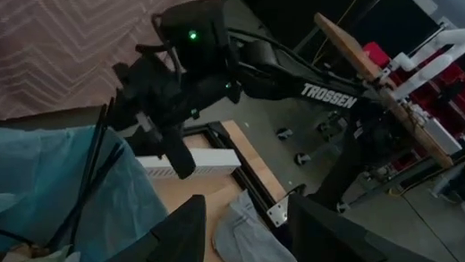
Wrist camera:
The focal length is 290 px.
For this image, determine the depth of the bag @ x=15, y=190.
a: 0.145 m b: 0.271 m c: 0.506 m
b
How should I move, left or right, to get my gripper in line with the bag @ x=15, y=190?
a: right b: left
b
